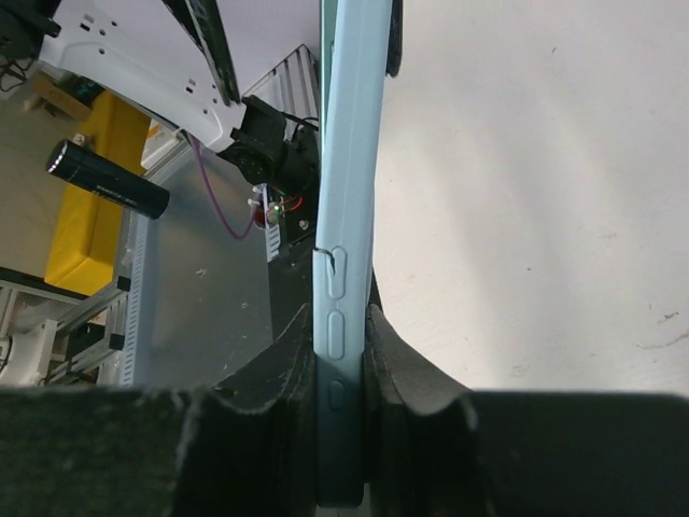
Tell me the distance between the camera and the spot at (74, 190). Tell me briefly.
Maybe 252.3 centimetres.
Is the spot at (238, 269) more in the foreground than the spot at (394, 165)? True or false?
false
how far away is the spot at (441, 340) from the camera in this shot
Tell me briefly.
Maybe 40.7 centimetres.
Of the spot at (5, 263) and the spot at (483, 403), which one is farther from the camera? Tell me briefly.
The spot at (5, 263), I'd say.
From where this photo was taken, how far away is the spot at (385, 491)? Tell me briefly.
Estimated at 7.2 centimetres.
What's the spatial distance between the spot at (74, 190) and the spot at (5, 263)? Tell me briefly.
Looks like 56.3 centimetres.
